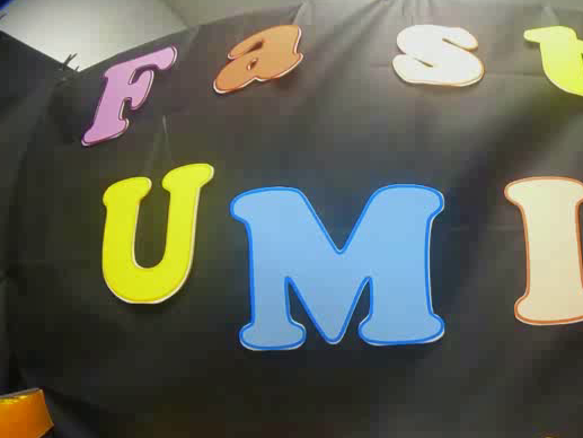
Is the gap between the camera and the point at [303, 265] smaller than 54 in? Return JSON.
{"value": true}
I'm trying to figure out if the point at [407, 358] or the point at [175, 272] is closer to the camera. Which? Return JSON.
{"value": "point at [407, 358]"}
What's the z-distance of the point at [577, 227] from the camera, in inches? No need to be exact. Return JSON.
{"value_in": 20}
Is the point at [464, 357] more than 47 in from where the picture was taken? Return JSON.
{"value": false}
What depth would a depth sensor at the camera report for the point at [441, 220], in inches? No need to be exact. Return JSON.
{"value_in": 22}
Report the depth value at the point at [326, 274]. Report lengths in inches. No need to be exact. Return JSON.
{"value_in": 23}
